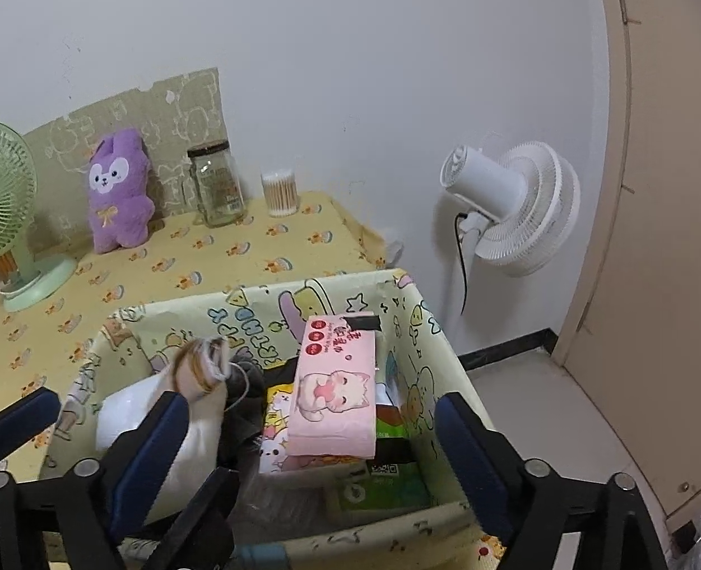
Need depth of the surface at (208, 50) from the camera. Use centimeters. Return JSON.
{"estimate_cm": 48.7}
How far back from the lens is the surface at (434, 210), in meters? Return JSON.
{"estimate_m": 0.796}
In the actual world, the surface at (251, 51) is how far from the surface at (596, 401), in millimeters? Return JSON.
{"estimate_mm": 1462}
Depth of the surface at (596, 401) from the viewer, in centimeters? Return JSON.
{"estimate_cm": 99.3}
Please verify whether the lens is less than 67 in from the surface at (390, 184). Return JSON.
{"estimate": true}
